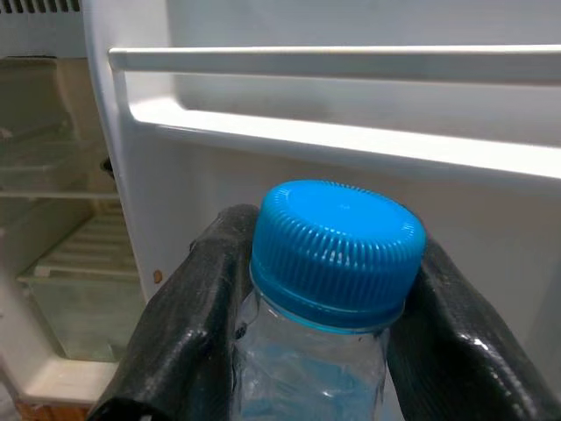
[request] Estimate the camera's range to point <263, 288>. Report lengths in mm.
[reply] 67 millimetres
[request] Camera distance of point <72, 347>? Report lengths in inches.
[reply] 29.7 inches
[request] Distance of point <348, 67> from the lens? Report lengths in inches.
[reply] 6.9 inches
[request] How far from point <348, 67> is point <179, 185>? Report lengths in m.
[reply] 0.199 metres
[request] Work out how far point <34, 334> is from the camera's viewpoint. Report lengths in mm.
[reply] 717 millimetres
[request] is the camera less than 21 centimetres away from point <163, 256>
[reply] no
